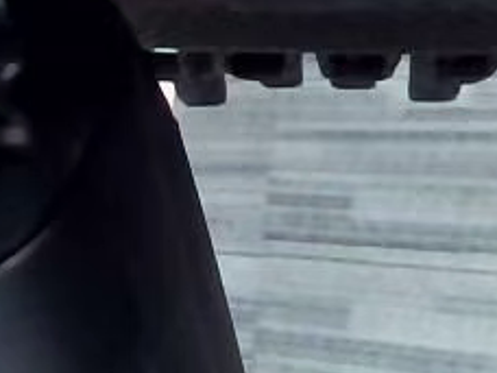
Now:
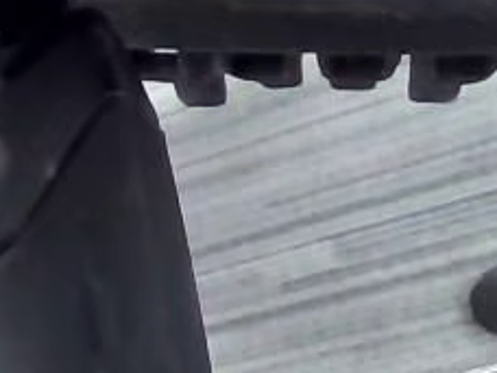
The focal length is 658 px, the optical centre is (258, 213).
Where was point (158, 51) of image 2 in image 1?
on the gripper
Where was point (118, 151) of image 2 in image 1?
on the gripper
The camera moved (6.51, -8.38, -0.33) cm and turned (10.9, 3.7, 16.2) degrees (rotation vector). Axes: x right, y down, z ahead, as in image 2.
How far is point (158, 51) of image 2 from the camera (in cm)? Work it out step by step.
Same point in image 1: it moves with the camera, so can't triangulate
Estimated depth ≈ 9.1 cm
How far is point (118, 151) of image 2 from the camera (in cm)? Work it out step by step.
Same point in image 1: it moves with the camera, so can't triangulate
Estimated depth ≈ 6.4 cm
